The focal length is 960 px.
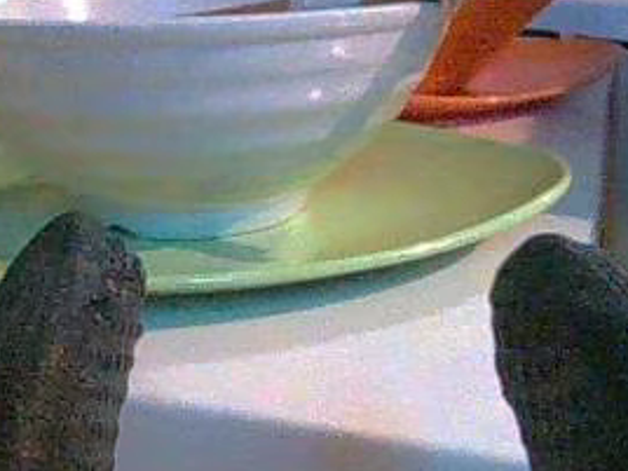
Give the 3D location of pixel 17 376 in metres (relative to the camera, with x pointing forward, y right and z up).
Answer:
(0.073, -0.024, -0.011)

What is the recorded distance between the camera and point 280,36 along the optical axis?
0.676ft

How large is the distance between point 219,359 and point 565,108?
0.307 metres

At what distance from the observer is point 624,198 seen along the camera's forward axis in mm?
318

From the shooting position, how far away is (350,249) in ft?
0.812

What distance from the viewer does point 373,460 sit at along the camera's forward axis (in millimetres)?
175

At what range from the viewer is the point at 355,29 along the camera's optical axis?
213 millimetres

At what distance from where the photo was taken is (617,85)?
1.650 ft

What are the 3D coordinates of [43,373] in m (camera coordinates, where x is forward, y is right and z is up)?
(0.074, -0.022, -0.011)

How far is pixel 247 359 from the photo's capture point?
0.669 ft

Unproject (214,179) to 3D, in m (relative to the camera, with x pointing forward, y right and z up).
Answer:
(0.235, -0.026, 0.014)

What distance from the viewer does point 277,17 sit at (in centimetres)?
20.4

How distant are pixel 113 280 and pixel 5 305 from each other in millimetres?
14

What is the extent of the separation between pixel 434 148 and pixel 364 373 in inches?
5.99

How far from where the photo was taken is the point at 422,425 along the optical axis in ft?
0.584

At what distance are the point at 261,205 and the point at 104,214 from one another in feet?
0.143

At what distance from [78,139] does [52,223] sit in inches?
5.19
